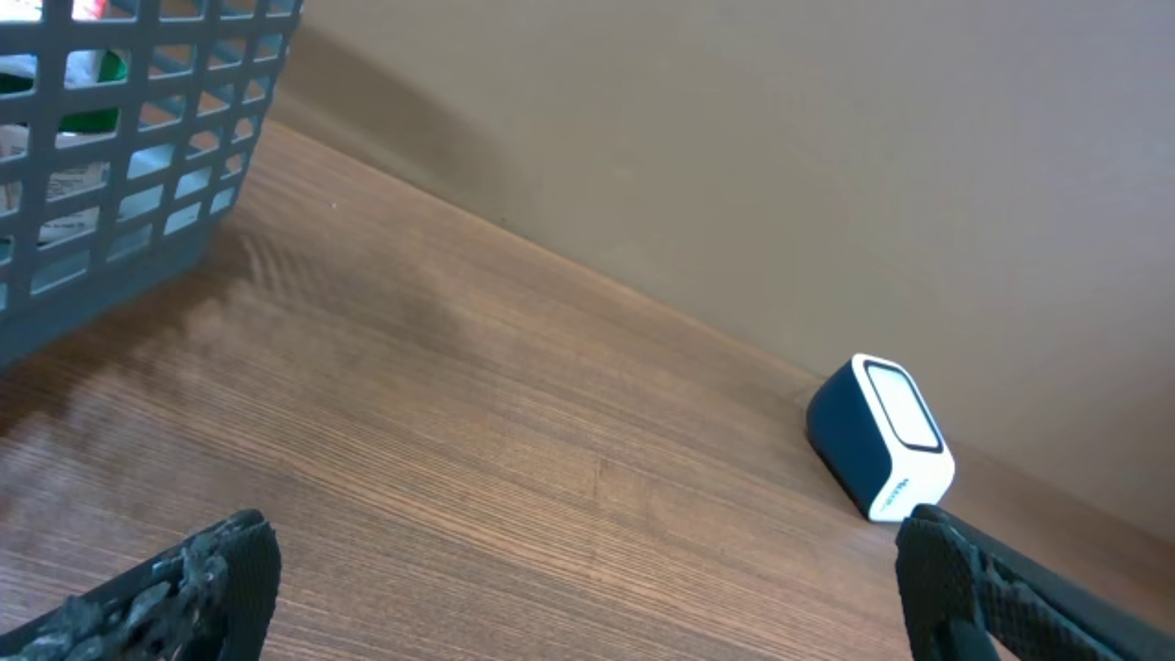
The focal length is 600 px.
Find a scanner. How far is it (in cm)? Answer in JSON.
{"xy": [882, 437], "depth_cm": 46.7}
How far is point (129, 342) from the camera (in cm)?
29.3
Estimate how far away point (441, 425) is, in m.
0.346
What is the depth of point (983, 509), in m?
0.588
